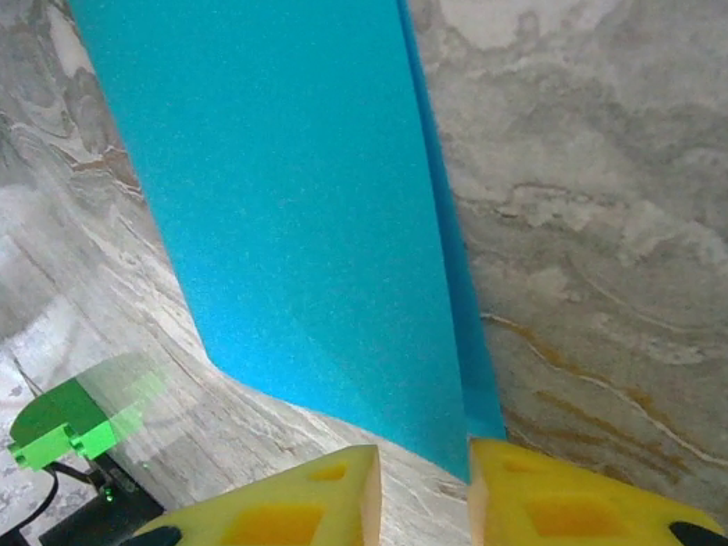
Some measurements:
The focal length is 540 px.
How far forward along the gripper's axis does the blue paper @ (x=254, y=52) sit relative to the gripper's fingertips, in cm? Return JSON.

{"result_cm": 2.6}

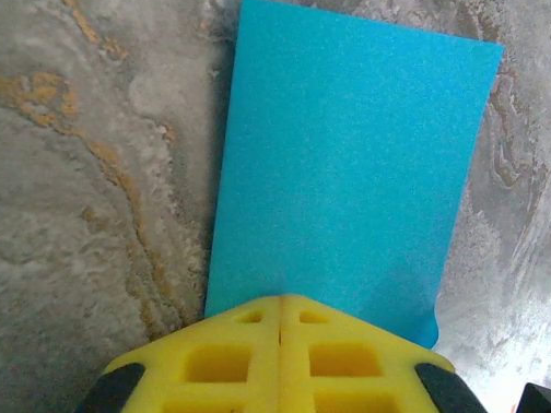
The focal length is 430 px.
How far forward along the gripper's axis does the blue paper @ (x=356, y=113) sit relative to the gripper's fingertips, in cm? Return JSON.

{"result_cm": 1.0}

